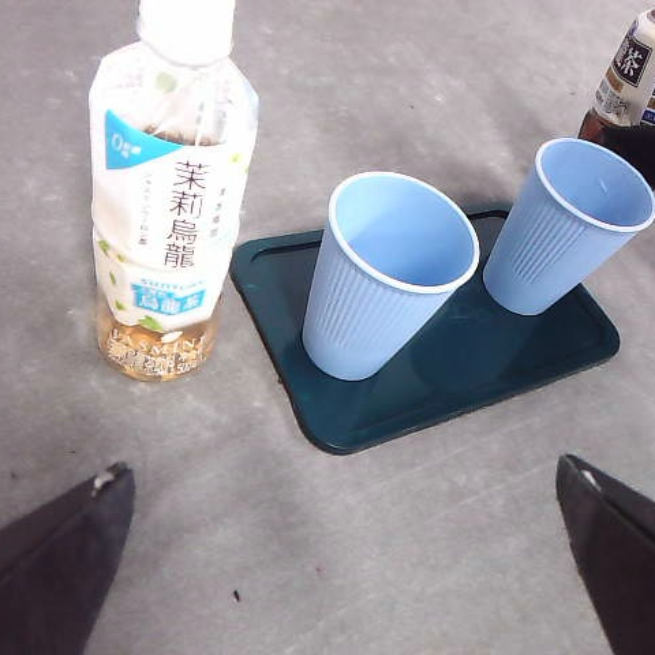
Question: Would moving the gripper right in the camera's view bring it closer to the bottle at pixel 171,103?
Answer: No

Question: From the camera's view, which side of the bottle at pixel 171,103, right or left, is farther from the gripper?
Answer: Left

